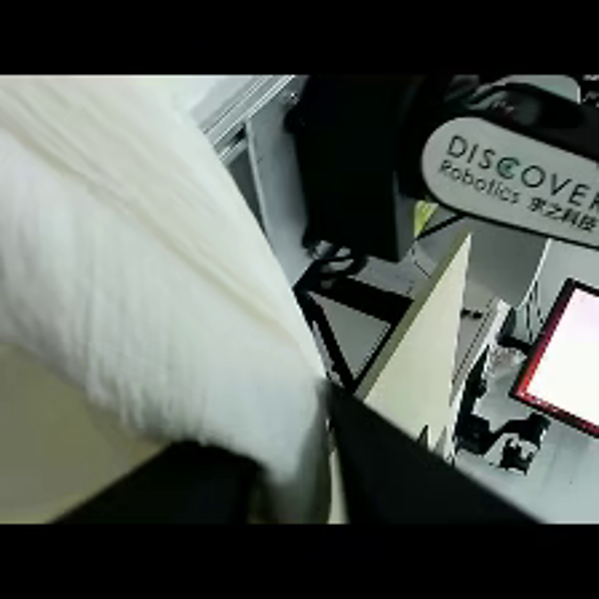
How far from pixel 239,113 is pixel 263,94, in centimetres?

Approximately 2.5 centimetres.

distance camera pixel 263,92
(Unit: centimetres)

Approximately 39.3 centimetres.

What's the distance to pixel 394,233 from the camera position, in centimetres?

Approximately 47.7 centimetres.

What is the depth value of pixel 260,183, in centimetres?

Approximately 42.4 centimetres.

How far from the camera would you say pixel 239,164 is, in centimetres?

Approximately 39.7 centimetres.

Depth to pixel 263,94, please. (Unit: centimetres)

Approximately 39.4 centimetres.

